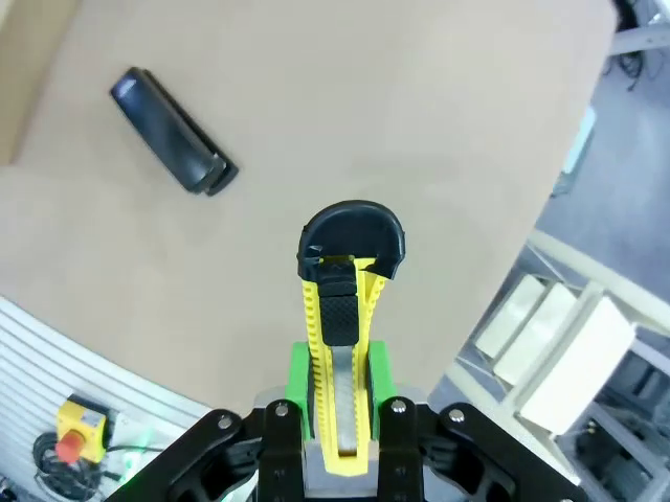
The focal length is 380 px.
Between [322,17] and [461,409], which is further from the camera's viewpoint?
[322,17]

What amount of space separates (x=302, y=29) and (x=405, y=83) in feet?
0.308

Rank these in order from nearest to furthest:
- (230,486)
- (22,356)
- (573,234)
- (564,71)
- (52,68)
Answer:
(230,486)
(52,68)
(564,71)
(22,356)
(573,234)

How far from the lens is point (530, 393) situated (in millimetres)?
665

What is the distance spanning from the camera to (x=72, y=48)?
0.779ft

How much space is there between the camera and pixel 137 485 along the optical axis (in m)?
0.072

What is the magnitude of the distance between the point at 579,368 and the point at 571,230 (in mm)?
697

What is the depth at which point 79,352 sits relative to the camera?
449 millimetres

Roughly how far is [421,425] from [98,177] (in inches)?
12.18

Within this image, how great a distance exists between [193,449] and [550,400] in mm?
802

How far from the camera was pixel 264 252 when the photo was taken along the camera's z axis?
0.310 meters

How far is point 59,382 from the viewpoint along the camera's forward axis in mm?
462

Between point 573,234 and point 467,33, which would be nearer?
point 467,33

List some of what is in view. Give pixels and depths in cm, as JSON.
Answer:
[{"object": "stapler", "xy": [169, 130], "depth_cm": 23.2}, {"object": "knife", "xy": [342, 346], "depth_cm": 13.4}]

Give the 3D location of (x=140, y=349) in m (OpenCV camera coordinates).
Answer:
(-0.186, 0.086, 0.323)

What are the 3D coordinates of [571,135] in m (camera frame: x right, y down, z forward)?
(0.232, -0.122, 0.309)

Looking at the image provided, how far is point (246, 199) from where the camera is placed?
29.6 cm

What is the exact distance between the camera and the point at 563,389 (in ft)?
2.202
